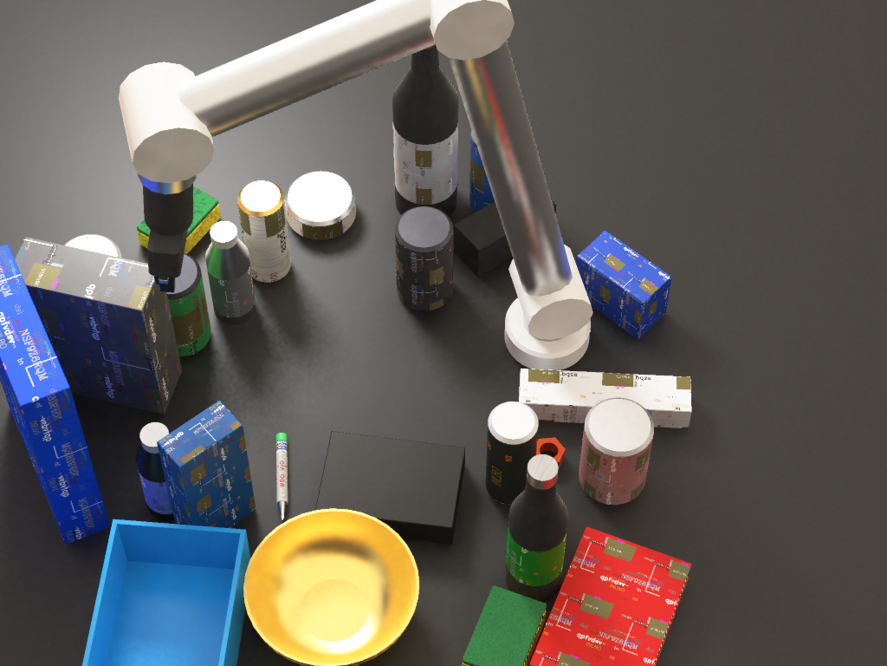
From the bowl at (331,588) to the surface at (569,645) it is 0.3 m.
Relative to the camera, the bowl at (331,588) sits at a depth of 2.1 m.
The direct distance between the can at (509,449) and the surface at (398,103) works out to 0.4 m.
